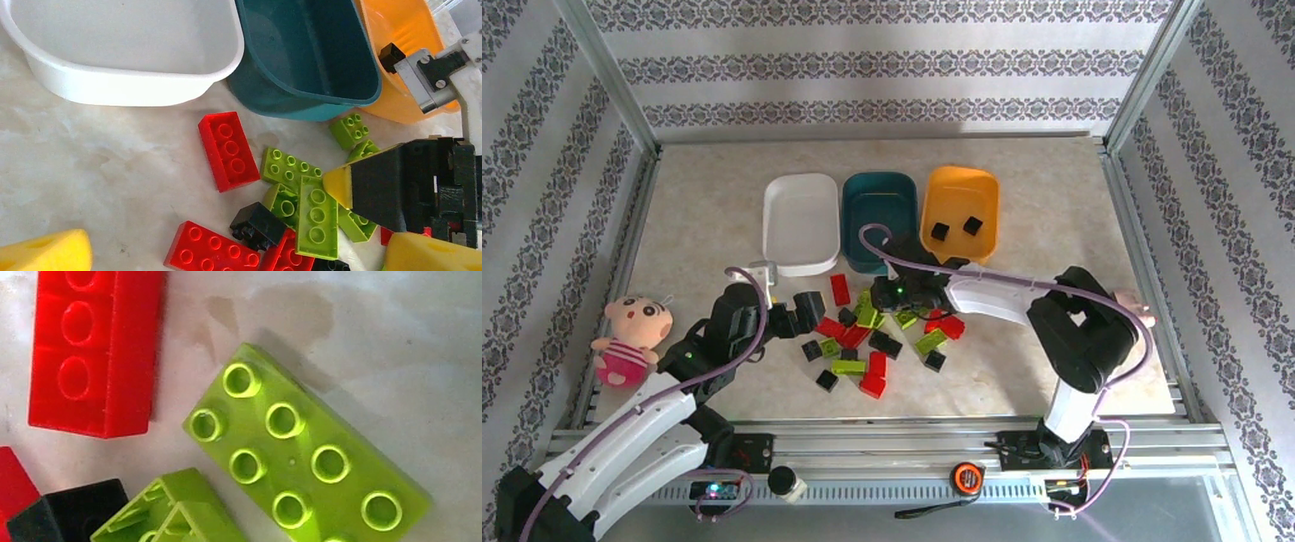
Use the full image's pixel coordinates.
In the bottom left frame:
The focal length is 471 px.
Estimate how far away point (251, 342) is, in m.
0.137
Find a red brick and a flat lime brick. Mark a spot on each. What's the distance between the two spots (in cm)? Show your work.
Red brick: pixel (96, 320), depth ≈ 13.4 cm
Flat lime brick: pixel (305, 457), depth ≈ 11.9 cm
Offset across the image ≈ 6.9 cm
Depth offset = 13.4 - 11.9 = 1.5 cm
Distance = √(offset across the image² + depth offset²) = √(6.9² + 1.5²) = 7.1 cm
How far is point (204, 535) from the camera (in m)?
0.118
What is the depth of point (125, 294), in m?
0.131
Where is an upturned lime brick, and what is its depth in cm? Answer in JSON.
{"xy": [193, 523], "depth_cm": 11.9}
